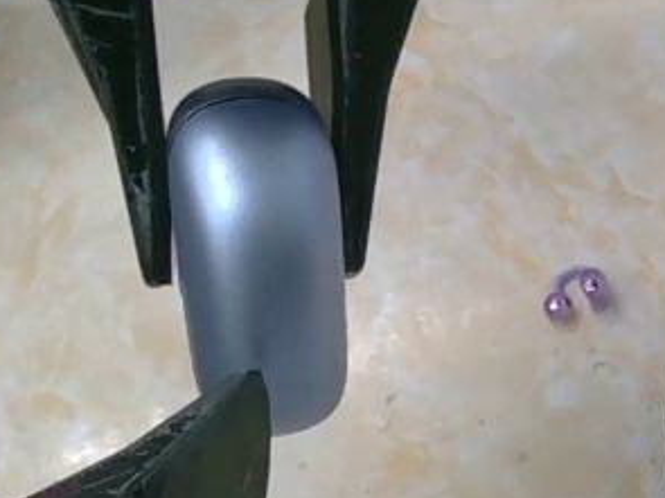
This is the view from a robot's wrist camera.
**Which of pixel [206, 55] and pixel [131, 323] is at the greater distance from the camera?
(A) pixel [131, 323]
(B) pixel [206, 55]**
(B) pixel [206, 55]

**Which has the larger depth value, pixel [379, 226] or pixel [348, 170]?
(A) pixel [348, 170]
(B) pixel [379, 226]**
(B) pixel [379, 226]

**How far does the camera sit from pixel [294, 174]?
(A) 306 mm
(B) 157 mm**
(B) 157 mm

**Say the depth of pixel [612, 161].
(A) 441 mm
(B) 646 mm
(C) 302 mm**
(A) 441 mm

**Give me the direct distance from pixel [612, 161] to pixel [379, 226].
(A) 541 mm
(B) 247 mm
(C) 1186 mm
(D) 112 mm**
(D) 112 mm

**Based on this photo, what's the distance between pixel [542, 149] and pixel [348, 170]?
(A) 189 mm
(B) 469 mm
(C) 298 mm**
(C) 298 mm

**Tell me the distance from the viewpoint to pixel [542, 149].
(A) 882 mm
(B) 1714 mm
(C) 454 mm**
(C) 454 mm

